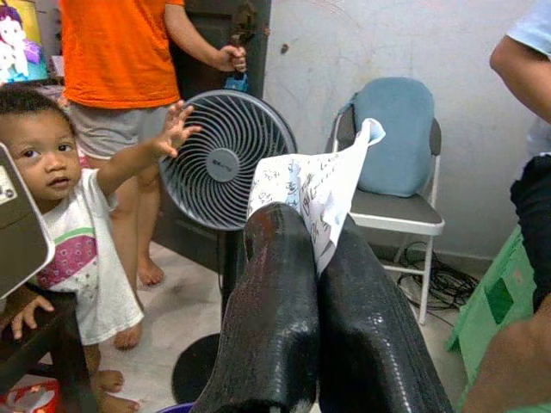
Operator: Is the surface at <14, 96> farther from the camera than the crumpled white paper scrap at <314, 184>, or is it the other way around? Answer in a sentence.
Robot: Checking the surface at <14, 96> against the crumpled white paper scrap at <314, 184>, the farther from the camera turns out to be the surface at <14, 96>.
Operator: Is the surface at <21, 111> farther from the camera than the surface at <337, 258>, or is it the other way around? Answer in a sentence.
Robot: Checking the surface at <21, 111> against the surface at <337, 258>, the farther from the camera turns out to be the surface at <21, 111>.
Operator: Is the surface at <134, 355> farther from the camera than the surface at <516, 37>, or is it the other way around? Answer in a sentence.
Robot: Checking the surface at <134, 355> against the surface at <516, 37>, the farther from the camera turns out to be the surface at <134, 355>.
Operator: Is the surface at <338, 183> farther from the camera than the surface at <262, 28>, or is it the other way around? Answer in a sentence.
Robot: Checking the surface at <338, 183> against the surface at <262, 28>, the farther from the camera turns out to be the surface at <262, 28>.
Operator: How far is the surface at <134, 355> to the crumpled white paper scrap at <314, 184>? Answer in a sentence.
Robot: A straight line from the surface at <134, 355> to the crumpled white paper scrap at <314, 184> would be 112.8 centimeters long.
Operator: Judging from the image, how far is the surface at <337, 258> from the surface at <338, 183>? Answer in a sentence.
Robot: distance from the surface at <337, 258> to the surface at <338, 183> is roughly 1.6 centimeters
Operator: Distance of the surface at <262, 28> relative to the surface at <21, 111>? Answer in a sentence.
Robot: The real-world distance between the surface at <21, 111> and the surface at <262, 28> is approximately 69.6 centimeters.
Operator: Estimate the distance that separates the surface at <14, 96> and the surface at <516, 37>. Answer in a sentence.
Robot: The direct distance between the surface at <14, 96> and the surface at <516, 37> works out to 93.9 centimeters.
